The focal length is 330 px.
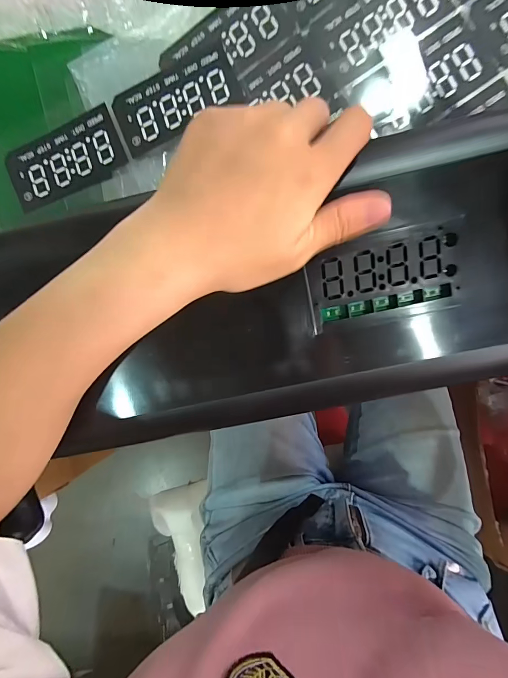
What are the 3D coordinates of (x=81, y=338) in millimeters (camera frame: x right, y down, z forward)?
(-84, 0, 162)

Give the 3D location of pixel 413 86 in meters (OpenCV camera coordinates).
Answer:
(0.110, -0.174, 0.230)

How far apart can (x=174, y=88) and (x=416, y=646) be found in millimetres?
403

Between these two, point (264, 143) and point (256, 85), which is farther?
point (256, 85)

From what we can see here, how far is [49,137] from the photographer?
25.7cm

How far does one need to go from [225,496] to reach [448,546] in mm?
275

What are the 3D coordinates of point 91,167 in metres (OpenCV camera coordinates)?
(-0.123, -0.130, 0.254)

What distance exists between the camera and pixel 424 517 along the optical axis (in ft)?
1.334

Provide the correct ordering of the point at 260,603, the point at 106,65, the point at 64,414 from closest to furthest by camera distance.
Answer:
the point at 64,414 < the point at 260,603 < the point at 106,65

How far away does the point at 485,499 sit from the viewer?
64.5cm

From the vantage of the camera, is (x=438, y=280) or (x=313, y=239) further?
(x=438, y=280)

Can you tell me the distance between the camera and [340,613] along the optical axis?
221mm

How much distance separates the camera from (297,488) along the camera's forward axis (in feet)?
1.446

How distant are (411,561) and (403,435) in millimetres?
155

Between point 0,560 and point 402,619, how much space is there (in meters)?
0.257

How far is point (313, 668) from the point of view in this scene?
0.615 feet

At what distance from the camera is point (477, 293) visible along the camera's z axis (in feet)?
0.664

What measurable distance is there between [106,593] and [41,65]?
1.256 meters

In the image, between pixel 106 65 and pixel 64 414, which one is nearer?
pixel 64 414

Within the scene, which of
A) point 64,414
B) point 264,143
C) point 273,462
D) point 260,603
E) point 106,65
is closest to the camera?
point 264,143

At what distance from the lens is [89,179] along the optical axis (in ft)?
0.842

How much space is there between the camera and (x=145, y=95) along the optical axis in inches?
9.67

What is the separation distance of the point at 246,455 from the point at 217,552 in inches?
4.91
